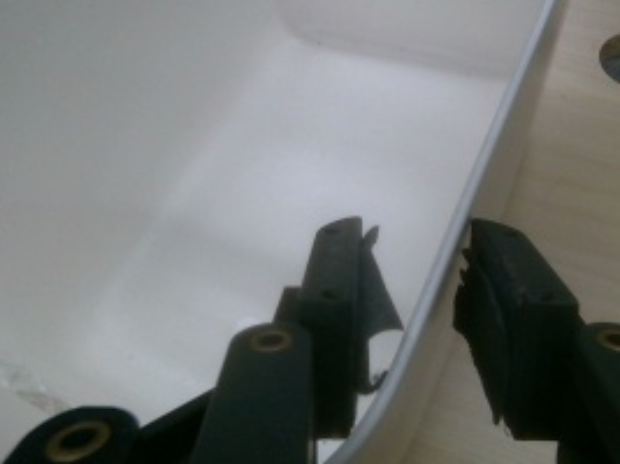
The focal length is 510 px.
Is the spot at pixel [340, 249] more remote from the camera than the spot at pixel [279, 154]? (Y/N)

N.

